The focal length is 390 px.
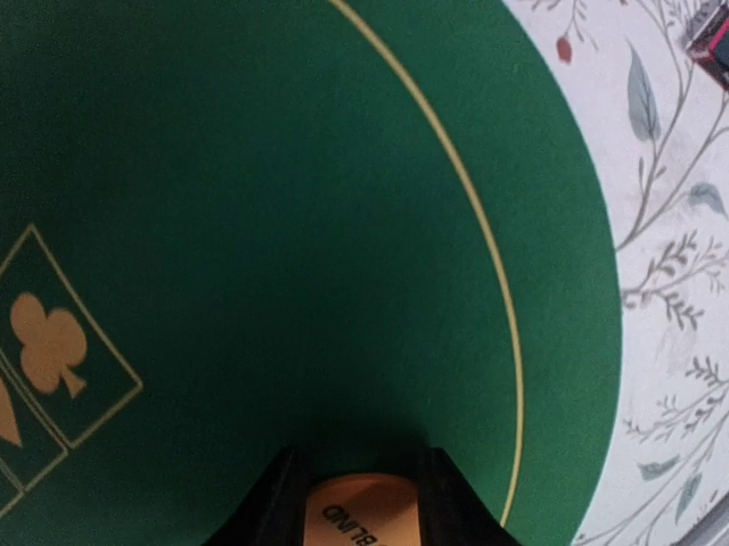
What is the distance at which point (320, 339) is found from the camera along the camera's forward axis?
0.09m

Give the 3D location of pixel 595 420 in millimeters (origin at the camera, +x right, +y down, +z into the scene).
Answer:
(73, 48, 100)

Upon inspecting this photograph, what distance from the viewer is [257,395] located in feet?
0.30

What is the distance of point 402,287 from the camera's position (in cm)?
8.9

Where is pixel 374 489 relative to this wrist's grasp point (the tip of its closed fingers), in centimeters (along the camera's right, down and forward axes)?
(0.3, 0.8, 0.0)

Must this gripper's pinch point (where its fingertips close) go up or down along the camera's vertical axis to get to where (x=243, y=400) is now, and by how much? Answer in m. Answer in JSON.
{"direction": "up", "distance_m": 0.019}

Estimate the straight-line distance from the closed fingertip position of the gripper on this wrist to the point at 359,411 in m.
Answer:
0.02

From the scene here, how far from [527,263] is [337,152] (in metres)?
0.05

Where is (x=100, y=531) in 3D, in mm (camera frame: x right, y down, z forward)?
(-94, 95, 95)

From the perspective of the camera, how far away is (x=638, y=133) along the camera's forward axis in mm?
89

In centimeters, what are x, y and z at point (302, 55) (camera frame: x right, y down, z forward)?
(-1.4, -4.9, 8.0)

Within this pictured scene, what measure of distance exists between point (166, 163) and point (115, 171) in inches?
0.58

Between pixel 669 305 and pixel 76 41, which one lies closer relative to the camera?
pixel 76 41

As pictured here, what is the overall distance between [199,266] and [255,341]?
0.87 inches

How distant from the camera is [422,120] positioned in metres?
0.08

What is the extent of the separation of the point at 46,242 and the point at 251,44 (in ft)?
0.24

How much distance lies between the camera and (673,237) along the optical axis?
9.4cm

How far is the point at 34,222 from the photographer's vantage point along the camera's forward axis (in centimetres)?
8.0

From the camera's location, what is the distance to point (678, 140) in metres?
0.09

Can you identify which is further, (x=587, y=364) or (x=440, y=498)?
(x=587, y=364)

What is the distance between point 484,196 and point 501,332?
0.112ft

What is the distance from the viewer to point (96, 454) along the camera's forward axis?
90mm

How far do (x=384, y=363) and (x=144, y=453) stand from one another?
74 millimetres

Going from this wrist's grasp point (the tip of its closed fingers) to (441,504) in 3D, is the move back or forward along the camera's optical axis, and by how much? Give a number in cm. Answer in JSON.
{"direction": "back", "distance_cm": 2.5}
